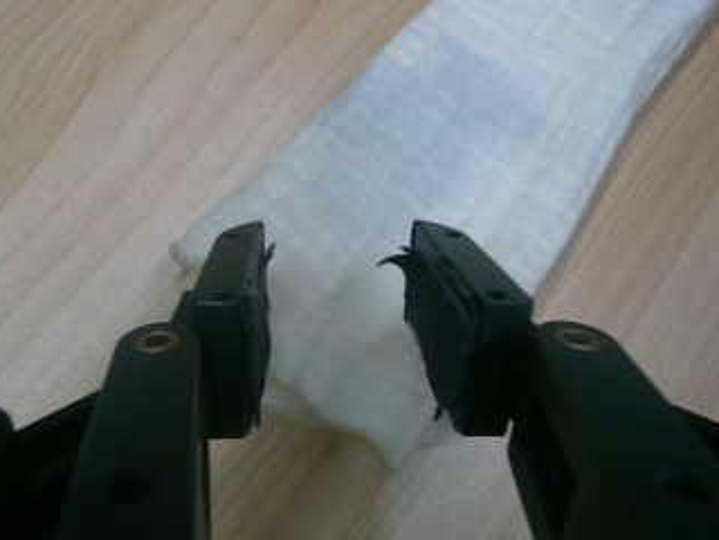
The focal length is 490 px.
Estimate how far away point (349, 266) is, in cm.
13.8
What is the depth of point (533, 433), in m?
0.07
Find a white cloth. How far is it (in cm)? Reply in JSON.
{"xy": [466, 138], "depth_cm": 15.5}
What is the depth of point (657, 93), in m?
0.17
